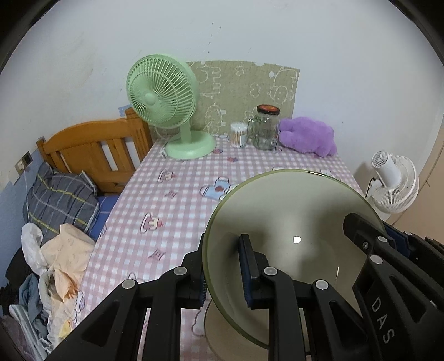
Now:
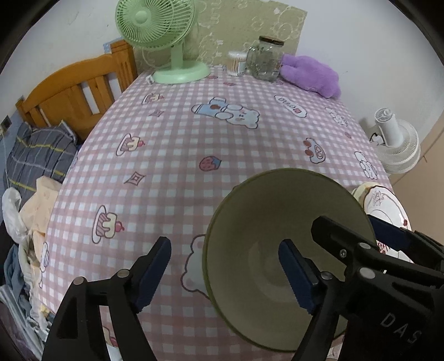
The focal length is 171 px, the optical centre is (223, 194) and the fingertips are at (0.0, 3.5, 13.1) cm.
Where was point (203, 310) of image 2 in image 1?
[206, 348]
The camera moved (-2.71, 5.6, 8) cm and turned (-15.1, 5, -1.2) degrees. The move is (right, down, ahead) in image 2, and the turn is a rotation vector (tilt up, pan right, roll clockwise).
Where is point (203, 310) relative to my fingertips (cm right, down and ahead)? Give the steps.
Match in image 1: (206, 348)
Lens distortion: too large to triangulate
Estimated depth: about 15.0 cm
Right of the camera: about -2.1 cm
Down from the camera: about 12.3 cm
Offset = (right, down, depth) - fingertips = (-2.1, 12.3, 15.0) - (0.0, 3.5, 13.1) = (-2.1, 8.8, 1.9) cm
Is that point where the fingertips would close? no
